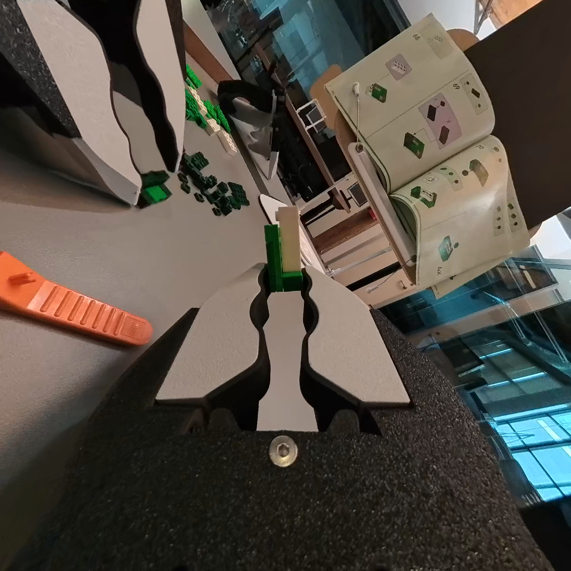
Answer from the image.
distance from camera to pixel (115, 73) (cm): 14.0
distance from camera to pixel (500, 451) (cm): 289.2
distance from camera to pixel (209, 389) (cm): 6.5
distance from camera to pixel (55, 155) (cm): 13.2
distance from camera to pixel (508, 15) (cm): 270.6
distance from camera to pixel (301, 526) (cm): 4.0
